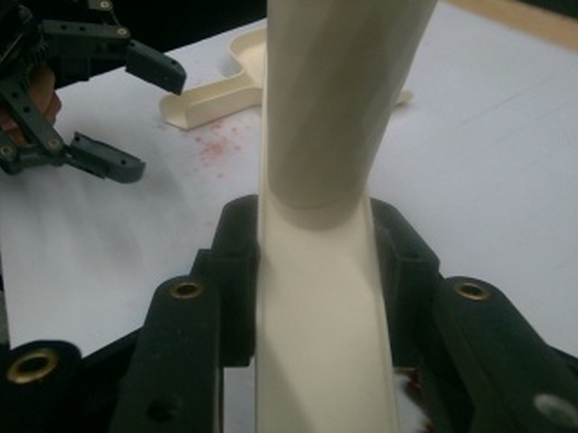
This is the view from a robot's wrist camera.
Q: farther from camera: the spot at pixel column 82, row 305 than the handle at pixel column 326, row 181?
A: yes
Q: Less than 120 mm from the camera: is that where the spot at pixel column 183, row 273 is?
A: no
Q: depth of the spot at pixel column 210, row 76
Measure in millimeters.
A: The spot at pixel column 210, row 76 sits about 381 mm away.
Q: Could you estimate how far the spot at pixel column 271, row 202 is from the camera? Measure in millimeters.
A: It's 97 mm away.
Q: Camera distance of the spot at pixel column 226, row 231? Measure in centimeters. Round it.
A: Somewhere near 9 cm.
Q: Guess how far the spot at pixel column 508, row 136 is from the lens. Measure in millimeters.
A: Roughly 297 mm.
